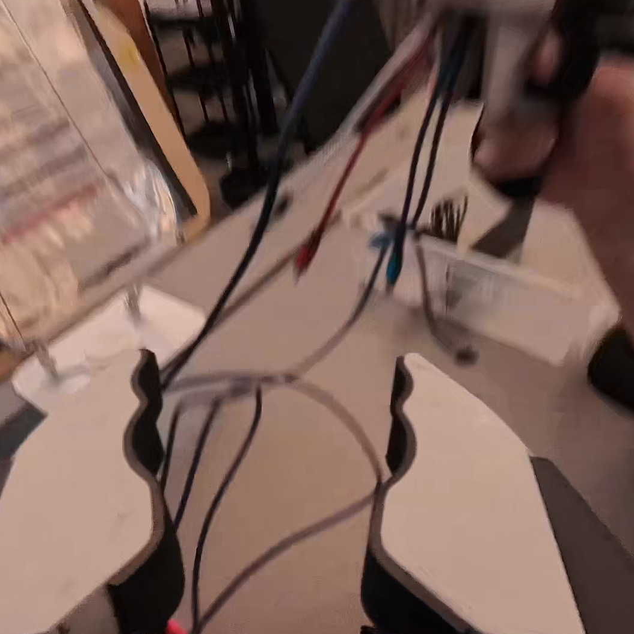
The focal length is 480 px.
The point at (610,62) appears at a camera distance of 10.8 inches.
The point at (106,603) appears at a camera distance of 2.3 inches.
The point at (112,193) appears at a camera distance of 19.5 inches.
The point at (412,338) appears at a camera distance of 22.6 inches.
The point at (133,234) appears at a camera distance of 19.9 inches.
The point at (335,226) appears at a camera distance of 30.8 inches.
